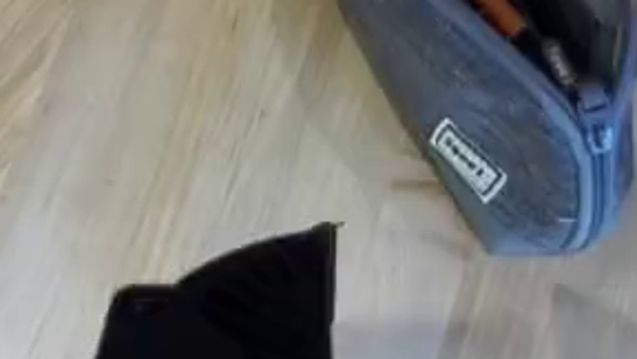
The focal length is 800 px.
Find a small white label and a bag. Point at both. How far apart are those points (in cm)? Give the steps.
Small white label: at (483, 173), depth ≈ 34.5 cm
Bag: at (520, 138), depth ≈ 31.8 cm
Difference in the image plane ≈ 1.6 cm
Depth difference = 34.5 - 31.8 = 2.7 cm
Distance = √(difference in the image plane² + depth difference²) = √(1.6² + 2.7²) = 3.1 cm
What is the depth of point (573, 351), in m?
0.37
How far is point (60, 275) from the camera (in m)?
0.39
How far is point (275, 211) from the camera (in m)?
0.39
